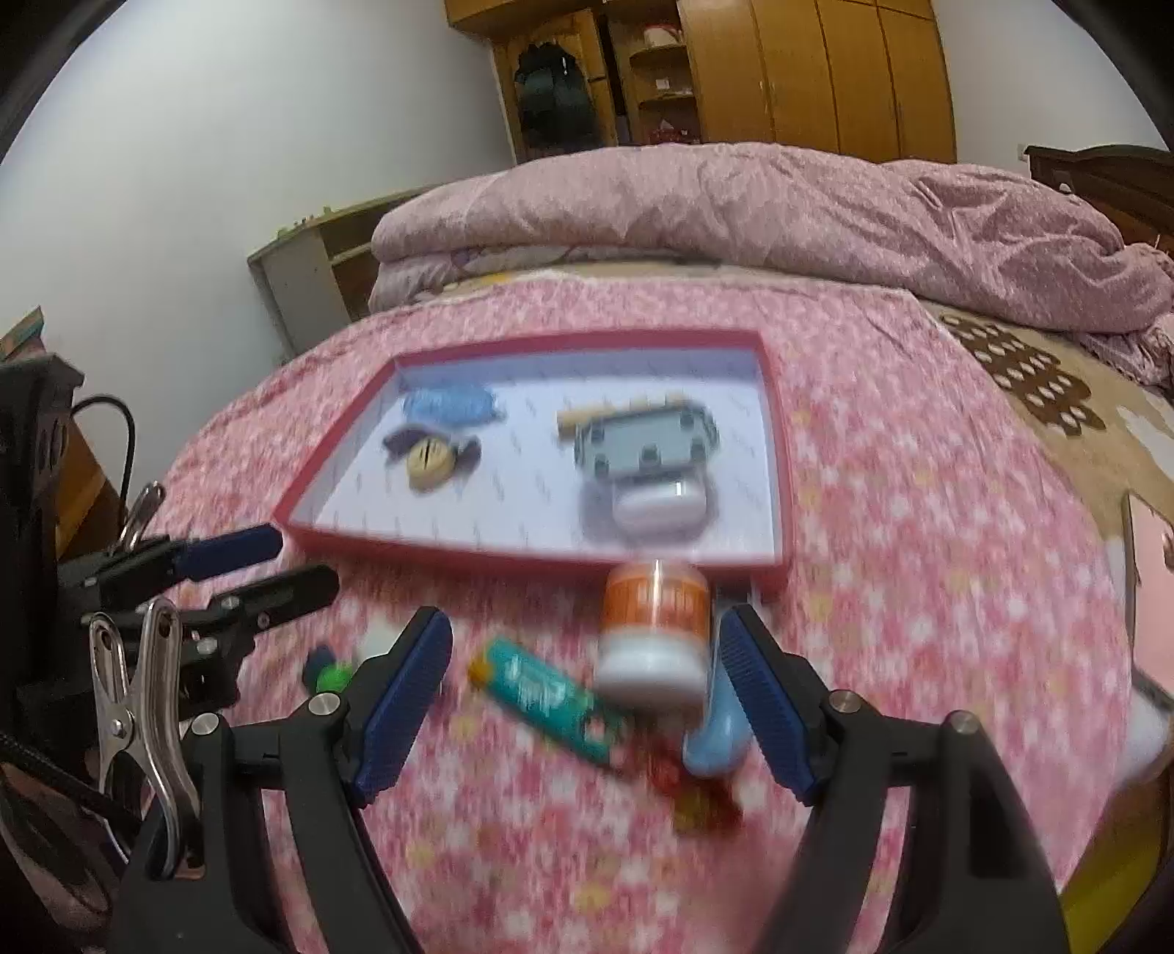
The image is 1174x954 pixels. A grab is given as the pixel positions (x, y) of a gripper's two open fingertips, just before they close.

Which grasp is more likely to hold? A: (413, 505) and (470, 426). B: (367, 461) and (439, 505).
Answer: A

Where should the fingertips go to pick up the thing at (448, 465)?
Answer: [[380, 455], [479, 470]]

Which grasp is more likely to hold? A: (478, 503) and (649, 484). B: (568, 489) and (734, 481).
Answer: B

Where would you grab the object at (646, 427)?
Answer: [[563, 489], [740, 467]]

